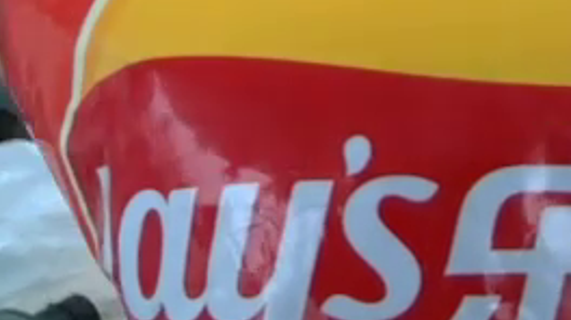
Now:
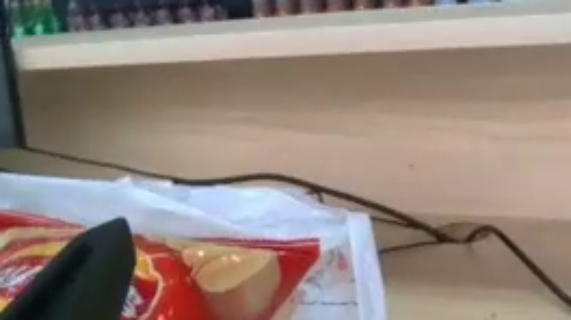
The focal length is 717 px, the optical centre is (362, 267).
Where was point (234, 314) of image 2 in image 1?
hidden
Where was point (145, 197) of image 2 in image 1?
hidden
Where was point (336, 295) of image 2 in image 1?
hidden
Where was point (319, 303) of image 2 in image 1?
hidden
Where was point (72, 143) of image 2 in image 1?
hidden
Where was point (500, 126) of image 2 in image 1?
hidden
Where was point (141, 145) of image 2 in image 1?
hidden
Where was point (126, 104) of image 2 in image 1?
hidden
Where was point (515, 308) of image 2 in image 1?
hidden
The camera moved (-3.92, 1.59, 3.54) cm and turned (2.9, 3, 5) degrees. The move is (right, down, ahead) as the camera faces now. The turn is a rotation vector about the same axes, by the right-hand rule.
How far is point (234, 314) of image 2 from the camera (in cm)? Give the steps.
Same point in image 1: hidden, so can't triangulate
Depth: about 30.3 cm
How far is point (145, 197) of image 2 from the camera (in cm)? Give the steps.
Same point in image 1: hidden, so can't triangulate
Depth: about 38.7 cm
